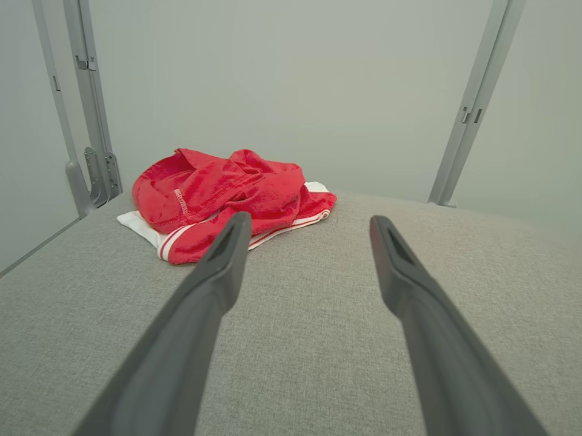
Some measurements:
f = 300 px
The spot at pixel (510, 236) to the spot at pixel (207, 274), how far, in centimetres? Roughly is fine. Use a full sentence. A string stretched from the spot at pixel (510, 236) to the spot at pixel (207, 274) would measure 48 cm.
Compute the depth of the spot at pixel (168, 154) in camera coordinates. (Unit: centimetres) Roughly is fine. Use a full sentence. The range from the camera to the spot at pixel (168, 154) is 85 cm.
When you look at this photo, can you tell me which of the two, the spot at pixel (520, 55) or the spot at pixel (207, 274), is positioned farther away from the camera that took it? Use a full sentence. Depth comparison of the spot at pixel (520, 55) and the spot at pixel (207, 274): the farther is the spot at pixel (520, 55).
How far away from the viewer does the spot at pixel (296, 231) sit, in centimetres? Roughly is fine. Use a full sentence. The photo places the spot at pixel (296, 231) at a depth of 38 cm.
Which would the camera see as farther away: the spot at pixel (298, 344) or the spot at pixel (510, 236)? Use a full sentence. Measured from the camera, the farther of the spot at pixel (298, 344) and the spot at pixel (510, 236) is the spot at pixel (510, 236).
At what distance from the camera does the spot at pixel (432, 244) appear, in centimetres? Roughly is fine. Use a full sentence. The photo places the spot at pixel (432, 244) at a depth of 38 cm.
